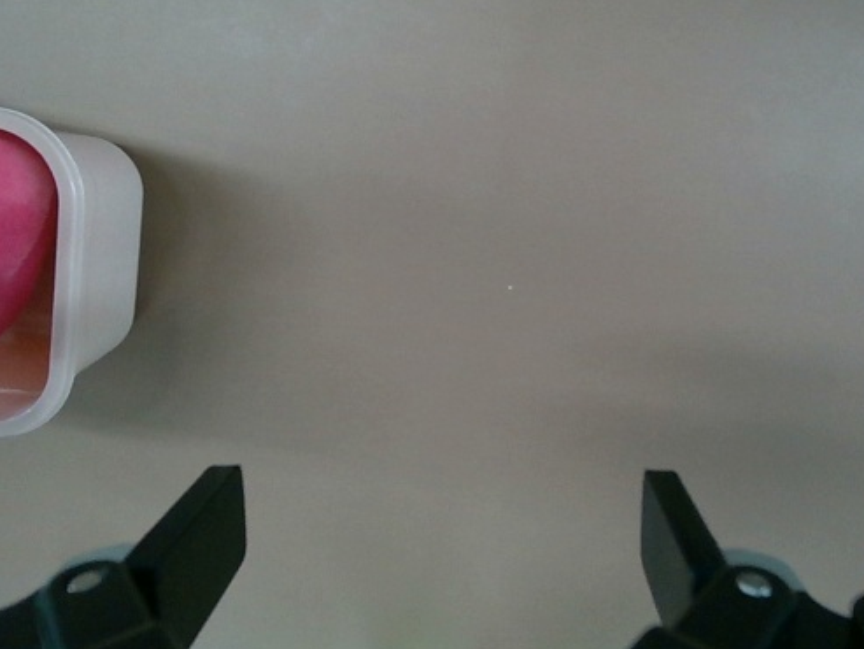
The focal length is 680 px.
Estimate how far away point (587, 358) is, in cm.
61.9
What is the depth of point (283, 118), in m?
0.594
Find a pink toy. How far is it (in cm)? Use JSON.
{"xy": [0, 248], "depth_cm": 47.0}
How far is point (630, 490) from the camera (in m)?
0.637
